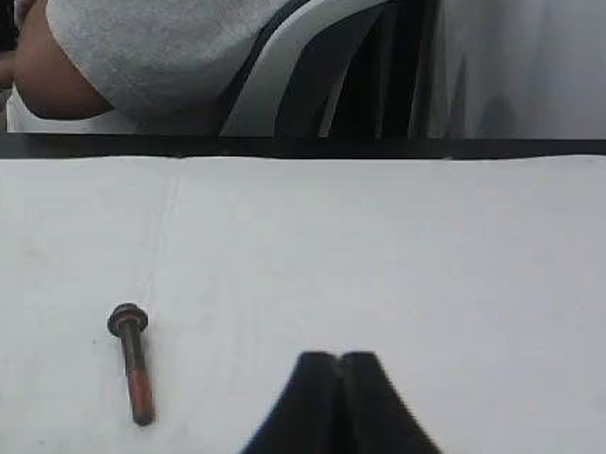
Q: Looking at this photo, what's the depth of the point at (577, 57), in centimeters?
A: ~69.0 cm
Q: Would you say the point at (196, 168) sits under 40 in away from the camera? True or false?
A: true
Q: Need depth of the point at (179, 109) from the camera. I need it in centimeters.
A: ~62.9 cm
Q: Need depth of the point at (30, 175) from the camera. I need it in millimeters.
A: ~508 mm
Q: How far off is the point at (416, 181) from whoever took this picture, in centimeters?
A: ~53.1 cm
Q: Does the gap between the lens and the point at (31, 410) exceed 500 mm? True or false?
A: false
